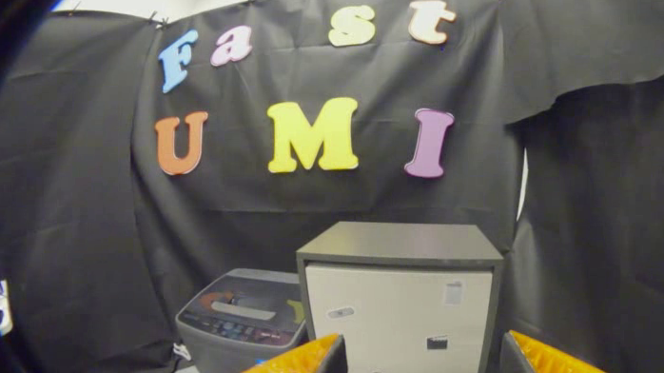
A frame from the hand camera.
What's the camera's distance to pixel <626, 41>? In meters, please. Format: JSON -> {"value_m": 0.326}
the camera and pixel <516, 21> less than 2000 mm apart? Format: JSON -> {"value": true}
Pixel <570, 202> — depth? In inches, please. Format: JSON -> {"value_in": 24.9}
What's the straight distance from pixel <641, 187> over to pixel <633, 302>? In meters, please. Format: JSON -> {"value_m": 0.299}
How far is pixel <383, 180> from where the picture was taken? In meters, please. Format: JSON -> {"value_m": 0.996}
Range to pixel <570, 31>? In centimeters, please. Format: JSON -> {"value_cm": 50.6}
